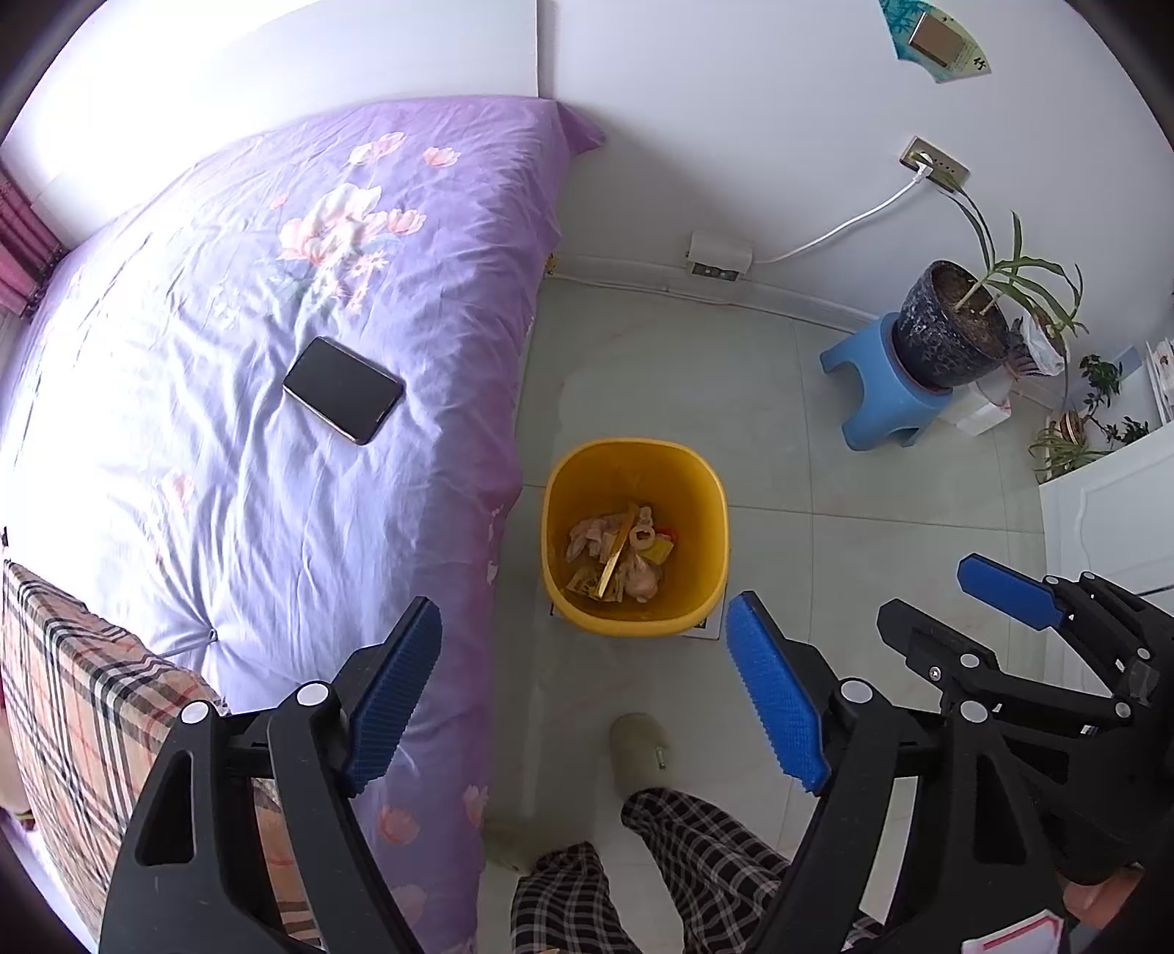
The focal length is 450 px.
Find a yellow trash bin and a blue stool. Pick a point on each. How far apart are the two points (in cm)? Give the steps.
Yellow trash bin: at (701, 477), depth ≈ 53.6 cm
Blue stool: at (880, 396), depth ≈ 81.4 cm
Difference across the image ≈ 53.2 cm
Depth difference = 81.4 − 53.6 = 27.8 cm
Distance = √(difference across the image² + depth difference²) = √(53.2² + 27.8²) = 60.0 cm
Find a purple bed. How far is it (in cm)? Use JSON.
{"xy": [257, 367], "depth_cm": 43.4}
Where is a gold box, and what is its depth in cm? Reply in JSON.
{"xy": [615, 561], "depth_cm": 65.9}
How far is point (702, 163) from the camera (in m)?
0.673
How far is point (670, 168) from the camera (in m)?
0.697
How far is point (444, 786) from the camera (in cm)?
35.4
